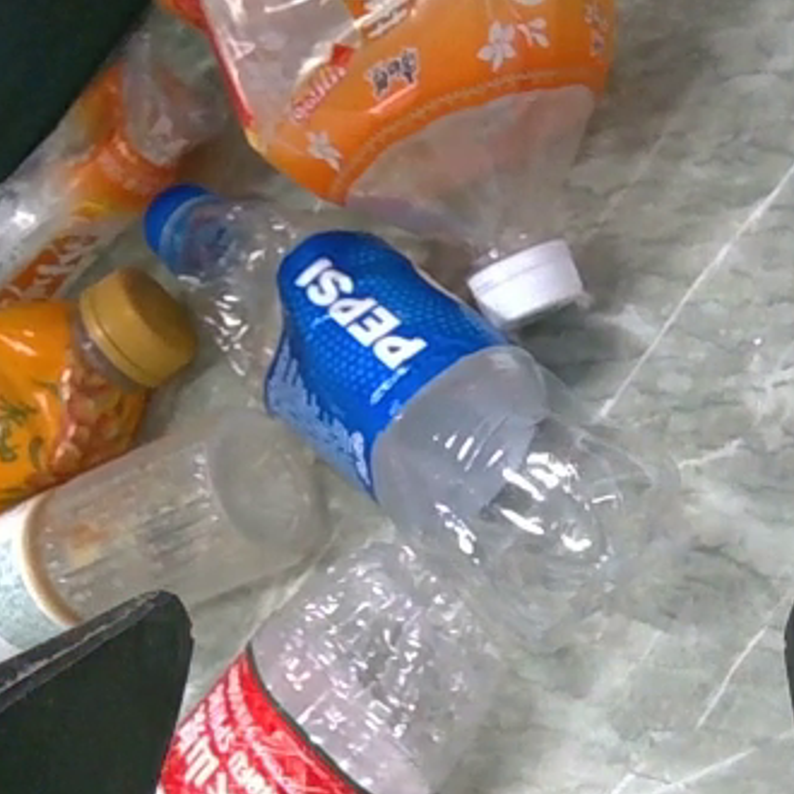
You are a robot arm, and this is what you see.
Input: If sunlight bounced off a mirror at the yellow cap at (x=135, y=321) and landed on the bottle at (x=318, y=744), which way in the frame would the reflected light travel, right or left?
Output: Right
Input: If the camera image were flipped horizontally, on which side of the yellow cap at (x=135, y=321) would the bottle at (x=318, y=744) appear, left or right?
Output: Left
